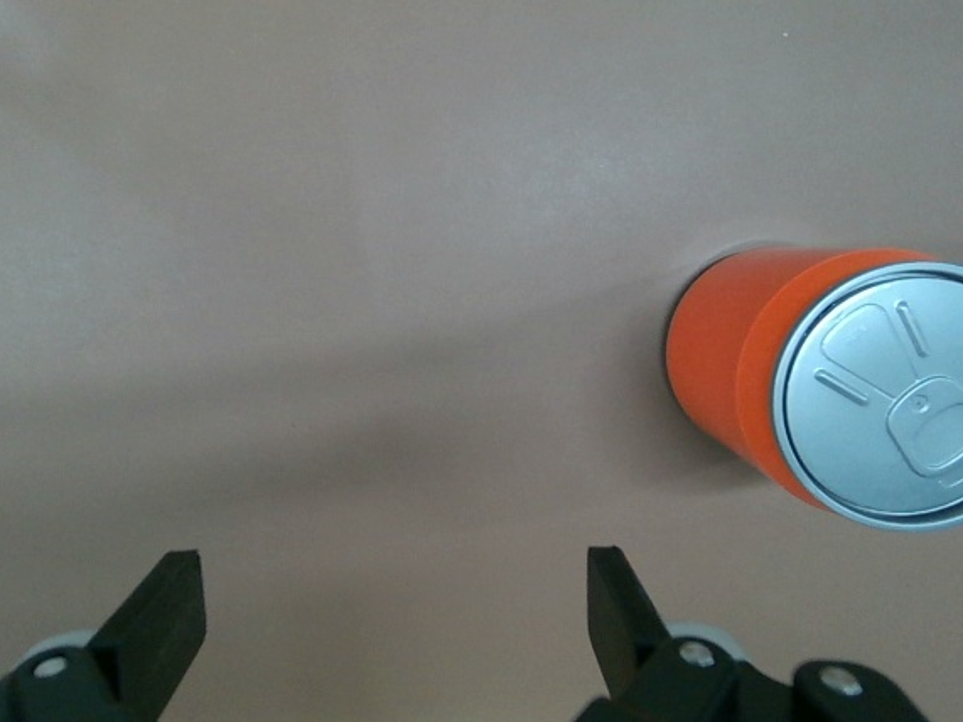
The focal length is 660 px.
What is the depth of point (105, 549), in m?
0.660
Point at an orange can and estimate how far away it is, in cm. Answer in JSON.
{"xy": [818, 360], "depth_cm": 39.3}
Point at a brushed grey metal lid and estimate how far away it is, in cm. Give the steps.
Position in the image: (876, 375)
Opposite edges: (874, 270), (874, 523)
Apparent span = 523 − 270 = 253 px
Actual span ≈ 15.9 cm
Depth = focal length × actual span ÷ apparent span = 660 × 15.9 ÷ 253 = 41.5 cm
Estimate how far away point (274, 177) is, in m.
0.603
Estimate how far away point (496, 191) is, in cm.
59.1
